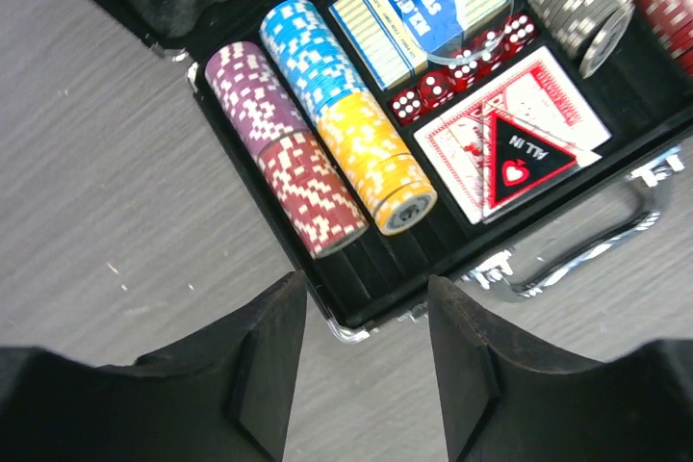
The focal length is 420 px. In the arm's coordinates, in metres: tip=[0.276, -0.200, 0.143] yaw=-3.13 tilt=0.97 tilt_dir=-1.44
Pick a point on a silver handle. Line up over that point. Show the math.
Silver handle: at (649, 182)
Spot straight below the gripper: (396, 277)
Error right in the picture ~ 0.139 m
Error up in the picture ~ 0.051 m
Picture right, in the arm's axes = (cos(yaw), sin(yaw)) = (cos(-3.13), sin(-3.13)) = (-1.000, -0.012)
Picture up, in the arm's axes = (-sin(yaw), cos(yaw)) = (0.012, -1.000)
Move = error right * picture right + error up * picture up = 0.139 * (-1.000, -0.012) + 0.051 * (0.012, -1.000) = (-0.138, -0.053) m
New position = tip + move = (0.276, -0.200) + (-0.138, -0.053) = (0.138, -0.253) m
Length of the move = sqrt((-0.138)**2 + (-0.053)**2) = 0.148 m
Lined up before moving (within 0.02 m)? 0.148 >= 0.02, so no
